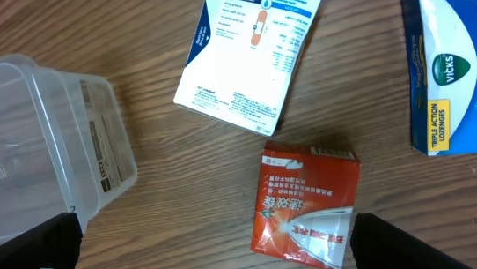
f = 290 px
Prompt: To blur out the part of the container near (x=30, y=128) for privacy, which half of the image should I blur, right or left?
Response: left

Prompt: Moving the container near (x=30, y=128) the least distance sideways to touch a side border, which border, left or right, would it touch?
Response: left

